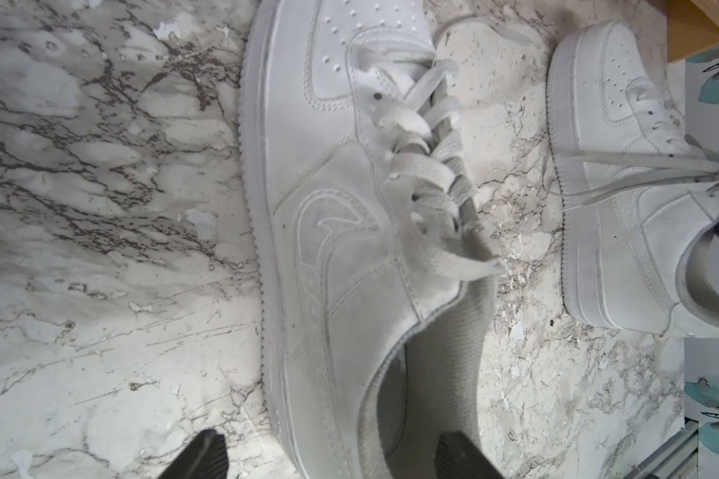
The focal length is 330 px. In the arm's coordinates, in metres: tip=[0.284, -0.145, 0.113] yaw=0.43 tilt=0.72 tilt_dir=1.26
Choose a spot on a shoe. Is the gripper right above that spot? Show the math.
Shoe: at (644, 187)
Where the gripper would land: (235, 363)
Error right in the image ≈ 0.322 m
Error up in the image ≈ 0.114 m
Image right, in the arm's axes = (cos(yaw), sin(yaw)) = (cos(0.43), sin(0.43)) = (0.909, 0.417)
Image up, in the arm's axes = (-sin(yaw), cos(yaw)) = (-0.417, 0.909)
Move = error right × image right + error up × image up = 0.322 × (0.909, 0.417) + 0.114 × (-0.417, 0.909) = (0.245, 0.238) m
Goal = tip + move = (0.284, -0.145) + (0.245, 0.238) = (0.529, 0.093) m
Distance to move = √(0.245² + 0.238²) = 0.342 m
Lined up (within 0.02 m)? 0.342 ≥ 0.02, so no
